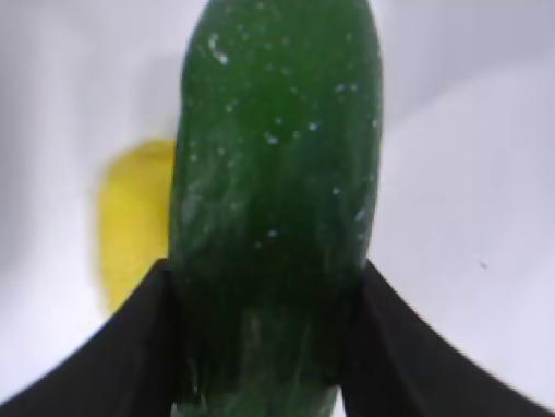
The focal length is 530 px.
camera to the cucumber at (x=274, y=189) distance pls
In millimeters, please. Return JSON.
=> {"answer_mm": 86}
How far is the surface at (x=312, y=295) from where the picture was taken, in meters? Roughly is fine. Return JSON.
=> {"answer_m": 0.09}
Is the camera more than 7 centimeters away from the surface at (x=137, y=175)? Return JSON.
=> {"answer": true}
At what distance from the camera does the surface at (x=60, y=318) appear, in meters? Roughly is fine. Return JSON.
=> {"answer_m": 0.23}
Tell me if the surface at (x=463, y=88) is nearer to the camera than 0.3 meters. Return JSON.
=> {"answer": true}
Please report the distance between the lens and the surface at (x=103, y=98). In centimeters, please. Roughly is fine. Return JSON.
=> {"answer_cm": 18}
